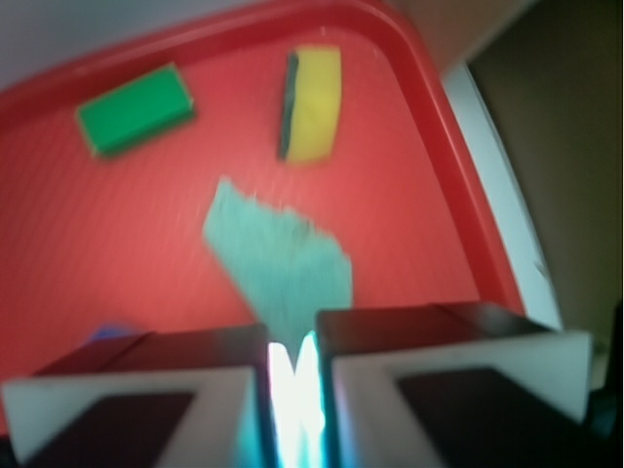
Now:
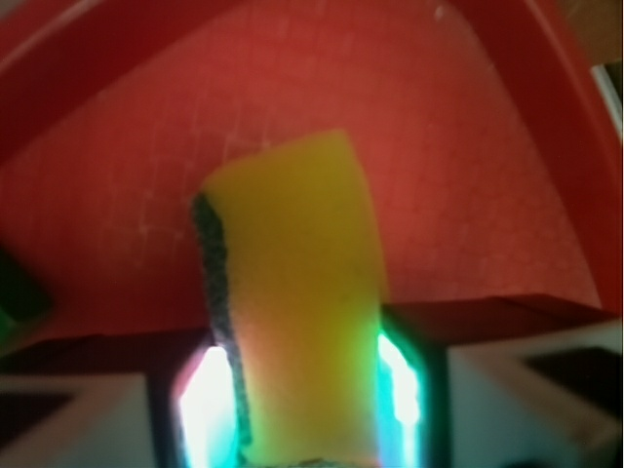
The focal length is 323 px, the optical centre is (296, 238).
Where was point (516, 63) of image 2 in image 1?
[405, 76]
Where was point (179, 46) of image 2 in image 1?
[271, 44]
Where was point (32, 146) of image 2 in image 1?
[210, 62]
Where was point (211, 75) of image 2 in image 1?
[280, 56]
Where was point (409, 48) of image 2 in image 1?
[360, 64]
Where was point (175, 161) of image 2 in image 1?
[259, 81]
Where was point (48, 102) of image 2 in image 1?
[222, 48]
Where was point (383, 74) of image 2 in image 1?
[346, 71]
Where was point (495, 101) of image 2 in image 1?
[396, 92]
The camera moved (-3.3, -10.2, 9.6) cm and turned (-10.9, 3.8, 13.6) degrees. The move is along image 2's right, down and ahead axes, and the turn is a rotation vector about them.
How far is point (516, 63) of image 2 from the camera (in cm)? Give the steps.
In image 1: (405, 76)
Lens distortion: too large to triangulate
Estimated depth ≈ 8.0 cm
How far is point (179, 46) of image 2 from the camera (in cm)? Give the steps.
In image 1: (271, 44)
Lens distortion: too large to triangulate
Estimated depth ≈ 7.0 cm
